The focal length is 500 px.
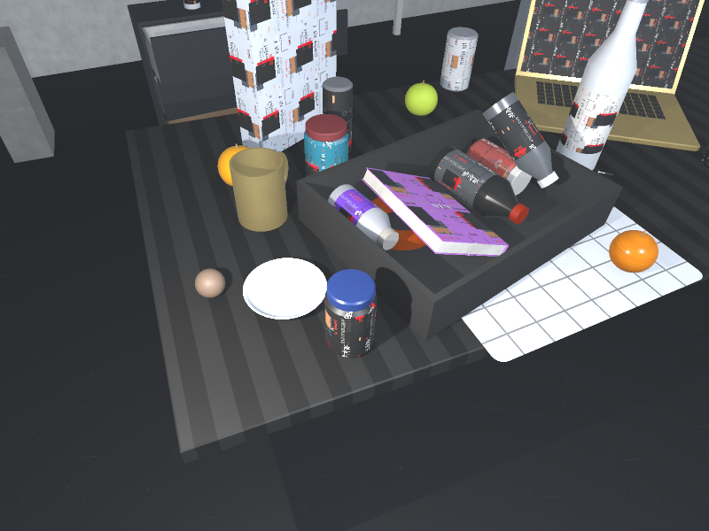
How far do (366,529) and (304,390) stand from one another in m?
0.886

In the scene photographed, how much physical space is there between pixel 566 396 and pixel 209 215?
1288mm

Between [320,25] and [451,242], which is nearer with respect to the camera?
[451,242]

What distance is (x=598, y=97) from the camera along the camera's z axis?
83.1 cm

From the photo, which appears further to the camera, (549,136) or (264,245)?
(549,136)

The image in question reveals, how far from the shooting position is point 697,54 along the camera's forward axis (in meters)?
1.352

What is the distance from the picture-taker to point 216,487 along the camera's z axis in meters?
1.355

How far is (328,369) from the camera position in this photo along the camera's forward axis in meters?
0.610

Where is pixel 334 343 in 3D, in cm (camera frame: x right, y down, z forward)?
(-2.4, 9.5, 60.7)

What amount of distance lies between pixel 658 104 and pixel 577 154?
0.368 m

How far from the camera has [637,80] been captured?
3.787ft

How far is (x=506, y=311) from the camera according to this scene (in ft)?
2.240

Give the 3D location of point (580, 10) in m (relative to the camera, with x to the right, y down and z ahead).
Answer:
(0.509, -0.577, 1.133)

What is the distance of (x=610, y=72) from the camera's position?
800 mm

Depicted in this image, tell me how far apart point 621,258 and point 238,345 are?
546 millimetres

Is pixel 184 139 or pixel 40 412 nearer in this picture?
pixel 184 139

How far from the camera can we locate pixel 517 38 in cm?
236.8
